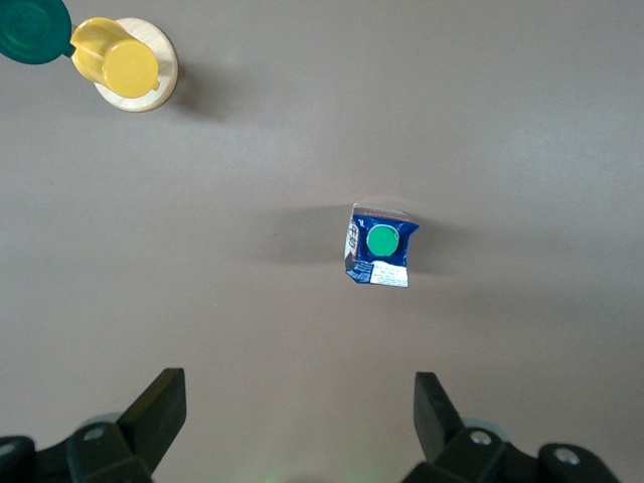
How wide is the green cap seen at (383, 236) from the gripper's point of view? Approximately 33 mm
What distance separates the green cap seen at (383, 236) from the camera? Approximately 403 mm
